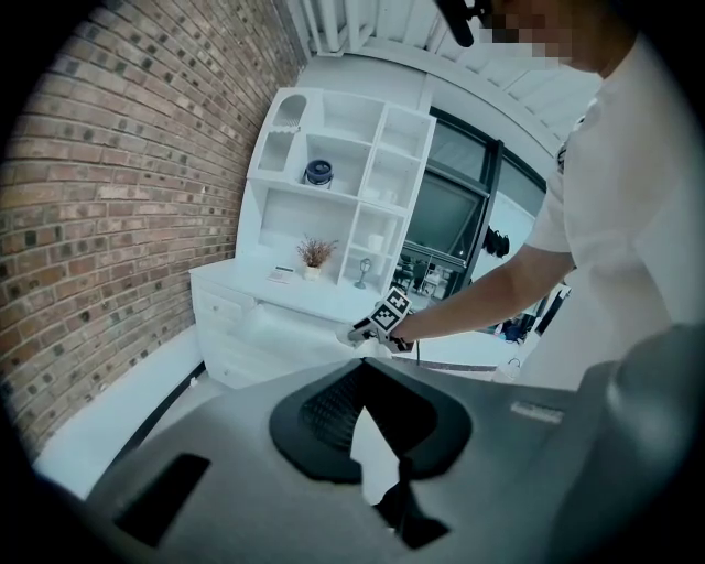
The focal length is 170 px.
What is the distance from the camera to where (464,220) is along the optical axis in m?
1.523

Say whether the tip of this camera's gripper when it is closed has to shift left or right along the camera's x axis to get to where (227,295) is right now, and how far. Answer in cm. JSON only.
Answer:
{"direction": "left", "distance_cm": 57.6}

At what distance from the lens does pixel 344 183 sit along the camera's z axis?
1.027m

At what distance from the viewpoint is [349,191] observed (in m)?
1.042

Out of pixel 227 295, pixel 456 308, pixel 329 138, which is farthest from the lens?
pixel 329 138

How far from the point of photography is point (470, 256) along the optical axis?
4.914ft

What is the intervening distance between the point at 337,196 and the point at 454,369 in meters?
2.064

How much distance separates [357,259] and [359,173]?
58.8 cm

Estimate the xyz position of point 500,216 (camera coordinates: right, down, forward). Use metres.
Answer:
(1.622, -0.705, 1.450)

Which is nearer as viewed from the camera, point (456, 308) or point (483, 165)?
point (456, 308)

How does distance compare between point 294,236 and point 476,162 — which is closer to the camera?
point 294,236

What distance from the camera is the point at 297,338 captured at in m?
0.636

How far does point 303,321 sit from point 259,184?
0.942 m

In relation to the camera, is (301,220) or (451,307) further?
(301,220)

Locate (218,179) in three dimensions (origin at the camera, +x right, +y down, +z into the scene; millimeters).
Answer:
(-788, -577, 707)

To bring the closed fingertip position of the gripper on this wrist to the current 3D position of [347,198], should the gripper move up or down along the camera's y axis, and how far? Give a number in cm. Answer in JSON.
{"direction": "up", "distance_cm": 51.2}

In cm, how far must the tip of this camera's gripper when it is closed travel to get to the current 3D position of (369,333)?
32.9

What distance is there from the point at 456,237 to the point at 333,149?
4.739 ft

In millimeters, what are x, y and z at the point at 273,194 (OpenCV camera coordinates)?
(-606, -627, 1077)

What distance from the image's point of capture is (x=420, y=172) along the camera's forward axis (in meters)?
0.800

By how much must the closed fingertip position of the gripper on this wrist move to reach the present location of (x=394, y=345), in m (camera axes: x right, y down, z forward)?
(0.093, 0.119, 0.299)

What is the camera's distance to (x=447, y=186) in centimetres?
139.5

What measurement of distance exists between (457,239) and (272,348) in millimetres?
1856

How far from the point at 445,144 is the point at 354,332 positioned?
6.769 ft

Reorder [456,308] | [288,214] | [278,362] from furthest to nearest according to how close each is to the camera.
[288,214]
[278,362]
[456,308]

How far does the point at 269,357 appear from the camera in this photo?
0.398 metres

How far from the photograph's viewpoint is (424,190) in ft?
4.705
